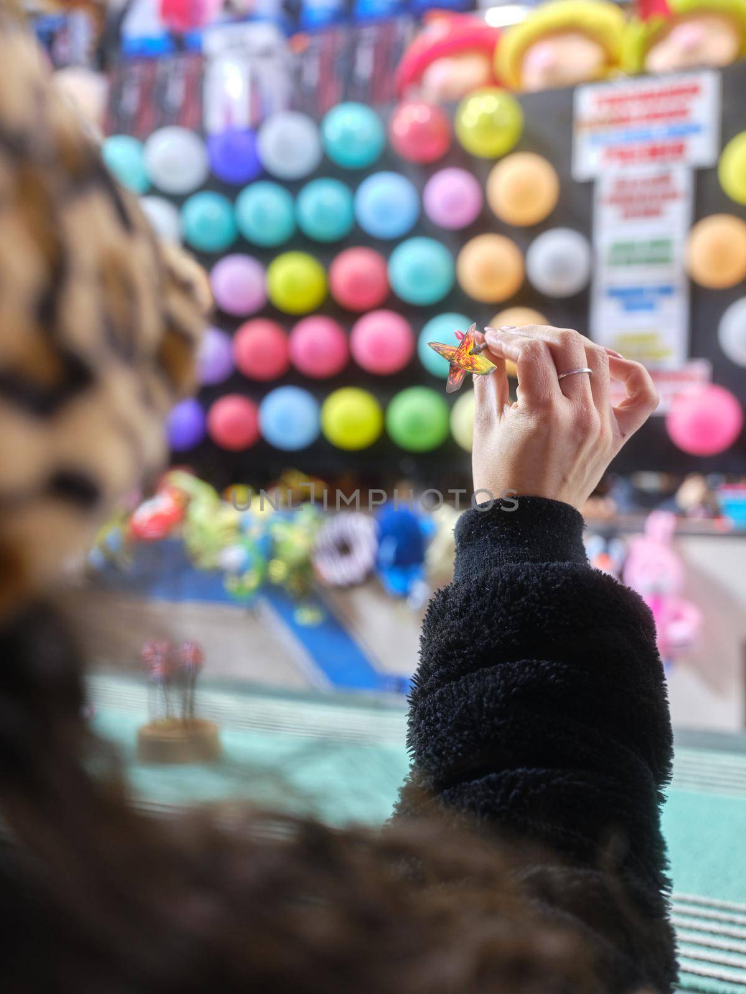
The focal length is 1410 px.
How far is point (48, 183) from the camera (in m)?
1.390
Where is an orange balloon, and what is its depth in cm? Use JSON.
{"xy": [522, 189], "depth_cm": 297.3}
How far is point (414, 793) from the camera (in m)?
1.695
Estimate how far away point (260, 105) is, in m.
3.848
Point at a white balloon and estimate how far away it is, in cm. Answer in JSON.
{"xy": [559, 263], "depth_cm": 283.5}
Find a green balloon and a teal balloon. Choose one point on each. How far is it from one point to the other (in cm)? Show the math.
Green balloon: pixel (418, 420), depth ≈ 290.7 cm
Teal balloon: pixel (421, 271), depth ≈ 297.3 cm
Gap across the image ≈ 31.5 cm
Depth gap = 297.3 - 290.7 = 6.6 cm
Total distance = sqrt(gap across the image^2 + depth gap^2) = sqrt(31.5^2 + 6.6^2) = 32.2 cm
